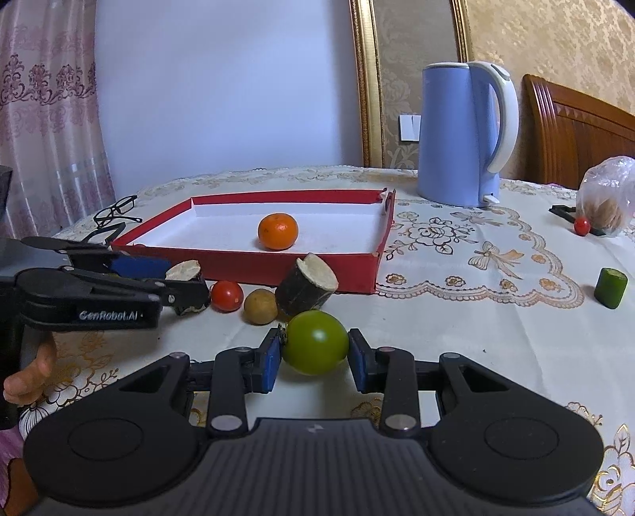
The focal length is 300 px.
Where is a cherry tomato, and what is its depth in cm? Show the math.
Location: (226, 294)
Opposite edges: (225, 280), (228, 311)
Size in the image = √((228 - 225)² + (311 - 280)²) = 31 px
Actual size ≈ 2.4 cm
Depth = focal length × actual size / size in the image = 300 × 2.4 / 31 = 23.2 cm
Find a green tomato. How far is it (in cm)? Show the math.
Location: (316, 344)
Opposite edges: (311, 374), (321, 311)
Size in the image = √((321 - 311)² + (374 - 311)²) = 64 px
Actual size ≈ 2.9 cm
Depth = focal length × actual size / size in the image = 300 × 2.9 / 64 = 13.6 cm
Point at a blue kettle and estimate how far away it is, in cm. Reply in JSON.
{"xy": [464, 151], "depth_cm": 38.2}
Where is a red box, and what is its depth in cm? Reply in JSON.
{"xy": [345, 226], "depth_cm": 36.0}
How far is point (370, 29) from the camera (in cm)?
72.6
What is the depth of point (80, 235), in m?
0.505
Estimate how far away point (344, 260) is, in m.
0.223
